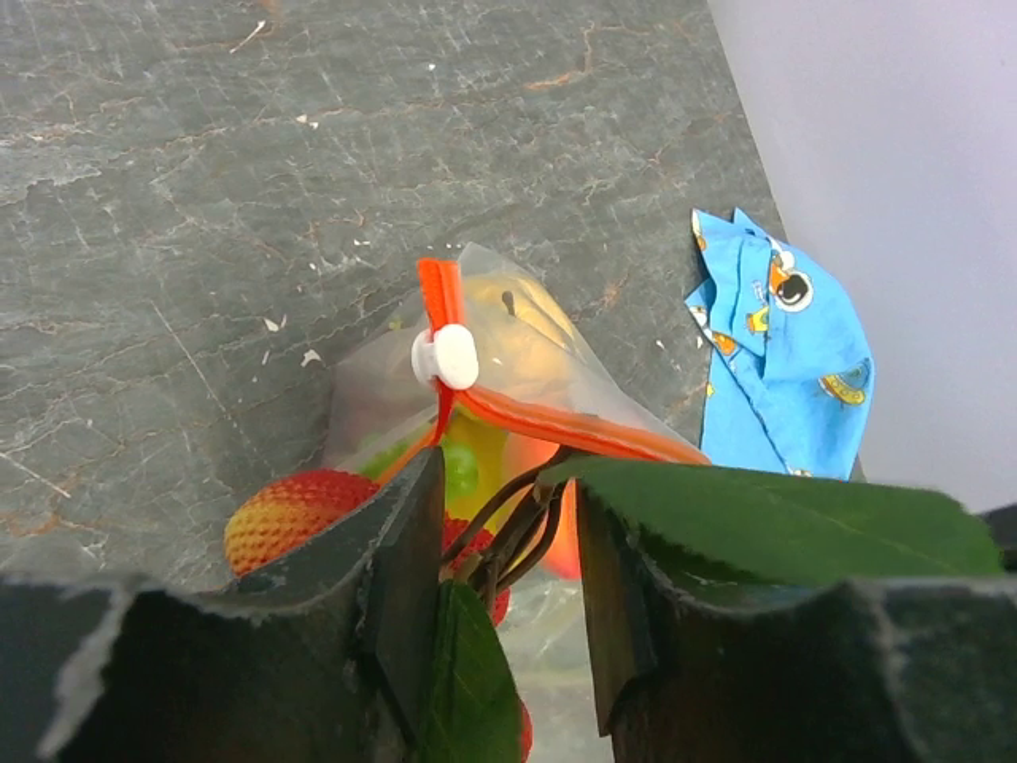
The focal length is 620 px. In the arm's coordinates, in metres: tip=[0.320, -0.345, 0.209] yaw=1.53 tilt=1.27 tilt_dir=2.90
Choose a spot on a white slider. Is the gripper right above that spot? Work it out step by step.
White slider: at (442, 356)
Spot straight below the gripper: (293, 528)
Gap right in the picture ≈ -0.020 m, after correcting for the viewing angle (in raw pixels, the point is right of the landing spot)
Gap up in the picture ≈ 0.021 m
Picture right, in the arm's axes = (cos(yaw), sin(yaw)) = (cos(1.53), sin(1.53)) = (0.041, 0.999)
Picture up, in the arm's axes = (-sin(yaw), cos(yaw)) = (-0.999, 0.041)
Move = gap right · picture right + gap up · picture up = -0.020 · (0.041, 0.999) + 0.021 · (-0.999, 0.041) = (-0.022, -0.019) m
New position = tip + move = (0.320, -0.345) + (-0.022, -0.019) = (0.298, -0.364) m
Length of the move = √((-0.022)² + (-0.019)²) = 0.029 m
Lined up (within 0.02 m)? 0.029 ≥ 0.02, so no
